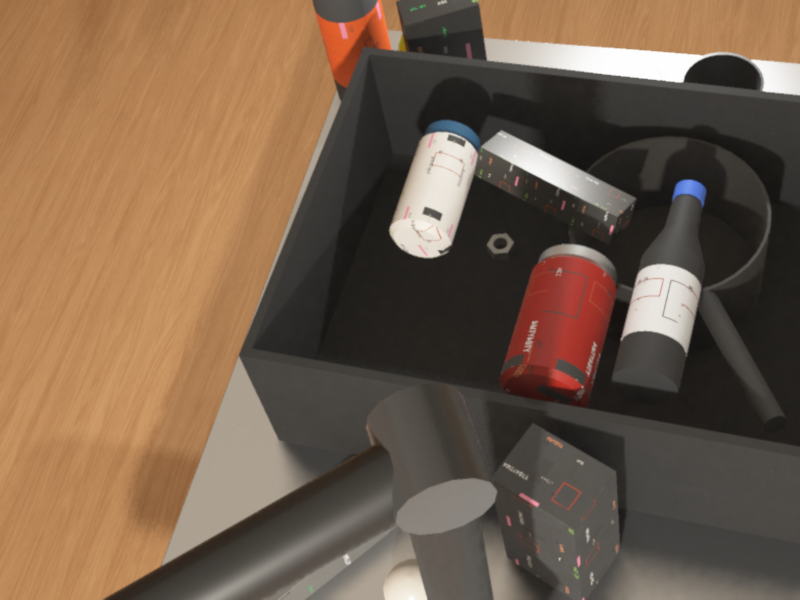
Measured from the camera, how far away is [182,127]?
8.758ft

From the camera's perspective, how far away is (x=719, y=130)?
4.735 ft

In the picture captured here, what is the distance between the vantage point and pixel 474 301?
59.21 inches

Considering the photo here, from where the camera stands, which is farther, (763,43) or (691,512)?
(763,43)

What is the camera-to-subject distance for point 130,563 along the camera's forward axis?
2.168 metres

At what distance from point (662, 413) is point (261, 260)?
3.924ft

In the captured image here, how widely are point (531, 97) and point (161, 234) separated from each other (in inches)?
47.09

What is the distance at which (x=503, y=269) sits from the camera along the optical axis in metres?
1.522

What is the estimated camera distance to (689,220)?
132.8 centimetres

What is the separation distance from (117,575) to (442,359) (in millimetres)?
919

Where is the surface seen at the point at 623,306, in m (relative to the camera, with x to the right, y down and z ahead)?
(0.222, 0.006, 1.377)

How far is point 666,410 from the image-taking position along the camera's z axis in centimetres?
139.5

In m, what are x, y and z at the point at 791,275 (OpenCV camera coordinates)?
(0.412, -0.026, 1.461)

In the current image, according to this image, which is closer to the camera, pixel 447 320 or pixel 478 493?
pixel 478 493

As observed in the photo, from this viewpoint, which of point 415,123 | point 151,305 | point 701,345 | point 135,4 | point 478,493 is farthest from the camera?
point 135,4

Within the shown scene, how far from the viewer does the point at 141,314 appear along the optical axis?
2.435m

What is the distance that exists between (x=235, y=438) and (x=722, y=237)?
563 millimetres
